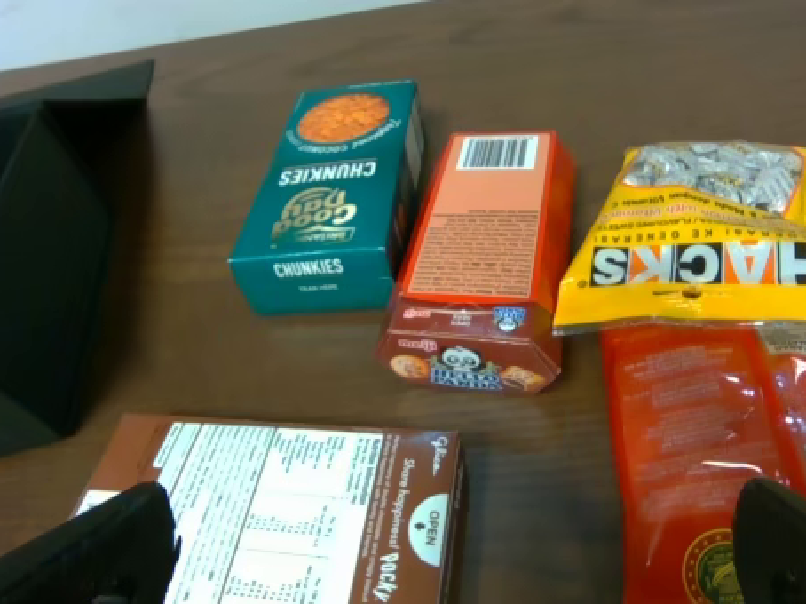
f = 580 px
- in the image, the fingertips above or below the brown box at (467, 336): below
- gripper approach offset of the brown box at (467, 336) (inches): 5.4
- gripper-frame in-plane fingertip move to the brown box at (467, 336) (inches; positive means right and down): 0.3, 1.3
